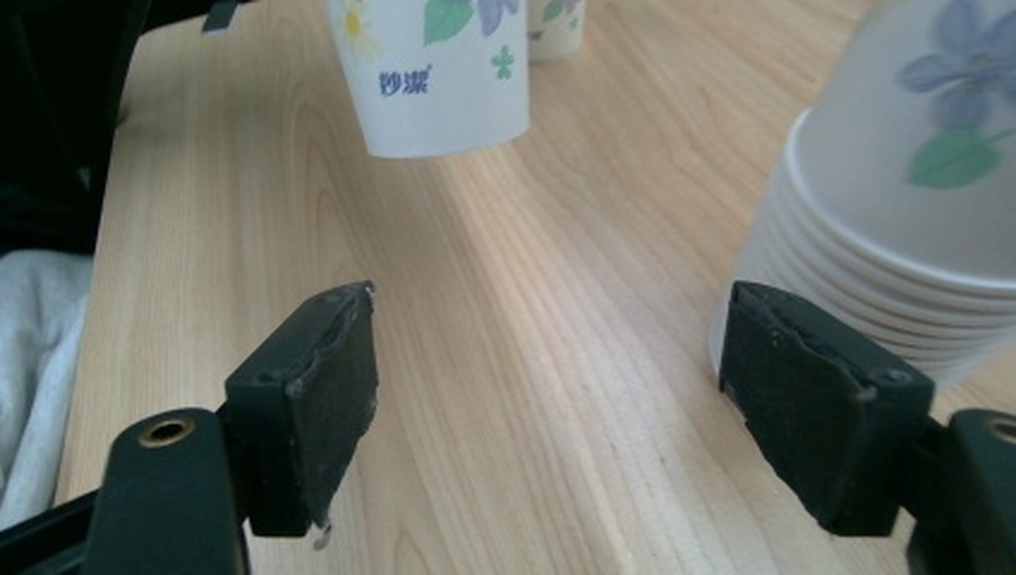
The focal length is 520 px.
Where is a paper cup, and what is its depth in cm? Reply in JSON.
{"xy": [432, 53], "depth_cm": 13.9}
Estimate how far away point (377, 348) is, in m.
0.224
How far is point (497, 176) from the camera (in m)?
0.277
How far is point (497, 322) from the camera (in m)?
0.225
